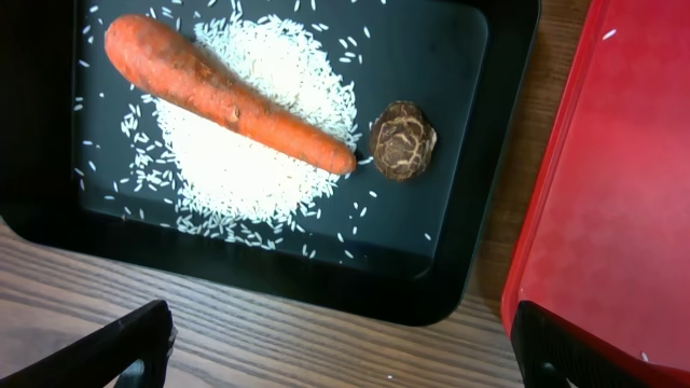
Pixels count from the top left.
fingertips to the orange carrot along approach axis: 116 mm.
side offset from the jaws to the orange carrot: 62 mm left.
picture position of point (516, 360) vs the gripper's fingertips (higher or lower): Lower.
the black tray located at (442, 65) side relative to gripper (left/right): Right.
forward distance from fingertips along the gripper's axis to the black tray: 141 mm.
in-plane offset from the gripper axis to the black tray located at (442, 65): 56 mm right, 51 mm up.
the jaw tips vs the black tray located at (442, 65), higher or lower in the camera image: Lower.
